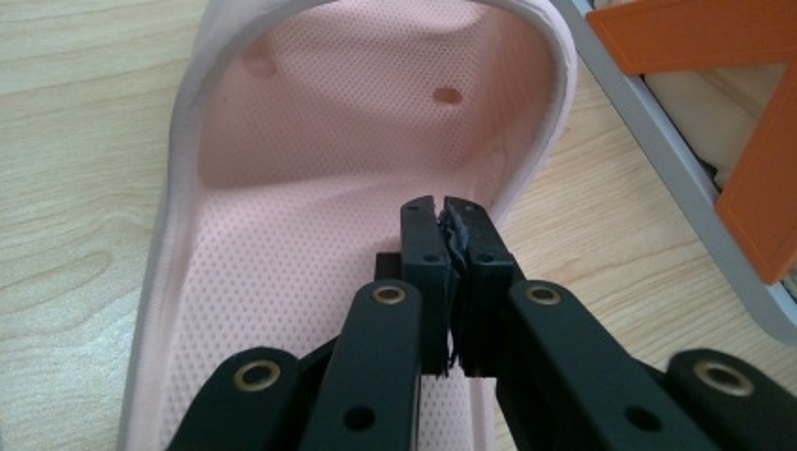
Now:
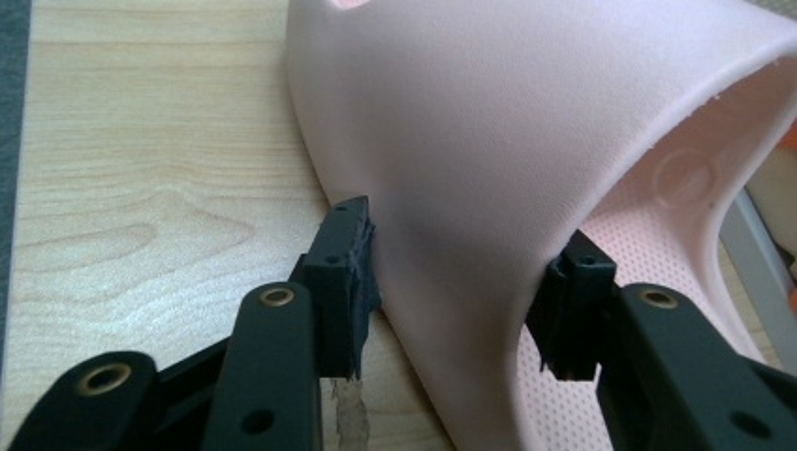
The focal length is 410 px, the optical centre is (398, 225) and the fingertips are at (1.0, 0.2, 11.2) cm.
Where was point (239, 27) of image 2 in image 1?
[156, 51]
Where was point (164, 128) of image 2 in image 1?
[101, 161]
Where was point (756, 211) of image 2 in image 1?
[671, 122]
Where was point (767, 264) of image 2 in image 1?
[692, 177]
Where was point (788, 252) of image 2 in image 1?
[710, 164]
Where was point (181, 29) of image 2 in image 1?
[99, 63]
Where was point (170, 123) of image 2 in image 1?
[105, 154]
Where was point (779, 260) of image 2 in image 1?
[701, 171]
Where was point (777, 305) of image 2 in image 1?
[707, 215]
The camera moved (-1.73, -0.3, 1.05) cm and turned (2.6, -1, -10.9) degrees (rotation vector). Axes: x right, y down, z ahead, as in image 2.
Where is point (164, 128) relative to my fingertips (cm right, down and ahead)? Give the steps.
In image 1: (101, 161)
Lens distortion: small
Corrected for the turn = (101, 161) rotated by (-2.6, 1, 10.9) degrees = (130, 127)
Shift in x = 130 - 164 = -34 px
Pixels from centre = 130 - 398 = -268 px
Depth = (focal length × move right - pixels from centre × move ahead) / shift = (410 × (-1.73) - (-268) × 1.05) / (-34) = (-709.3 - (-281.4)) / (-34) = -427.9 / (-34) = 12.6 cm
Right of the camera = (x - centre x) × depth / focal length = (164 - 398) × 12.6 / 410 = -7.2 cm
Down from the camera = (y - centre y) × depth / focal length = (128 - 225) × 12.6 / 410 = -3.0 cm
Offset = (right, down, depth) - fingertips = (-7.2, -3.0, 12.6) - (1.0, 0.2, 11.2) = (-8.2, -3.2, 1.4) cm
Would the fingertips close on that exact spot? no
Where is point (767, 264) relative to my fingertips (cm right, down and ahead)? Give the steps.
In image 1: (692, 177)
Lens distortion: small
Corrected for the turn = (692, 177) rotated by (-2.6, 1, 10.9) degrees = (705, 253)
Shift in x = 705 - 767 = -62 px
Pixels from centre = 705 - 398 = 307 px
Depth = (focal length × move right - pixels from centre × move ahead) / shift = (410 × (-1.73) - 307 × 1.05) / (-62) = (-709.3 - 322.35) / (-62) = -1031.65 / (-62) = 16.6 cm
Right of the camera ≈ 15.1 cm
Down from the camera ≈ 1.6 cm
Offset = (right, down, depth) - fingertips = (15.1, 1.6, 16.6) - (1.0, 0.2, 11.2) = (14.1, 1.4, 5.4) cm
Would the fingertips close on that exact spot? no
